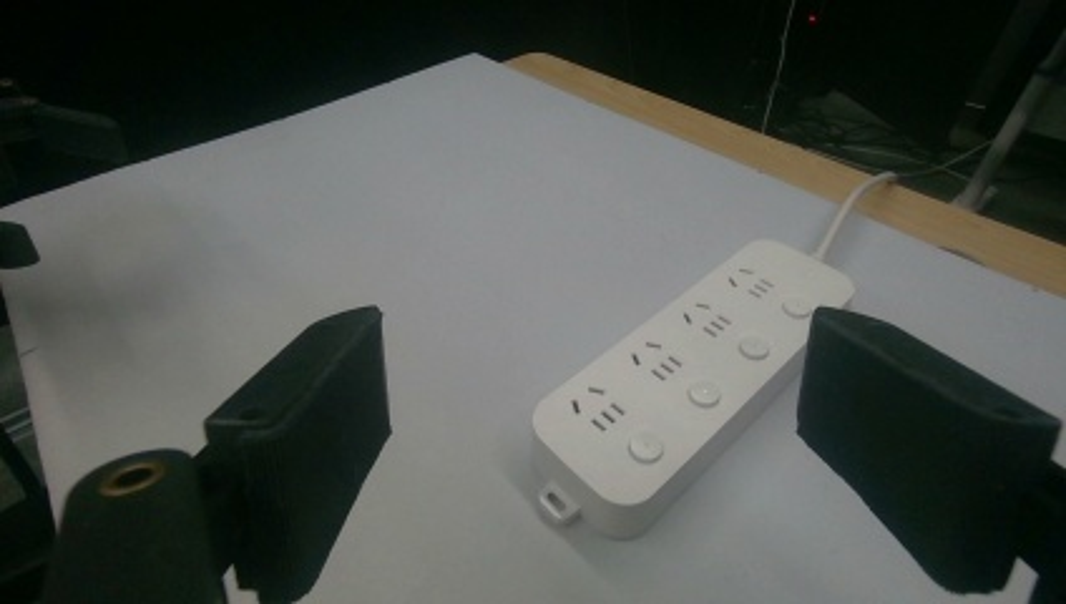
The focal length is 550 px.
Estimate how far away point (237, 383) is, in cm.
30.9
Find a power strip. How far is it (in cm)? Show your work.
Pixel: (685, 378)
Endpoints: (632, 335), (735, 435)
Apparent size = √((735 - 632)² + (435 - 335)²) = 144 px
True size ≈ 6.8 cm
Distance = focal length · true size / apparent size = 550 · 6.8 / 144 = 26.0 cm
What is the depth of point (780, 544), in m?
0.235
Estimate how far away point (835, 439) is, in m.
0.089
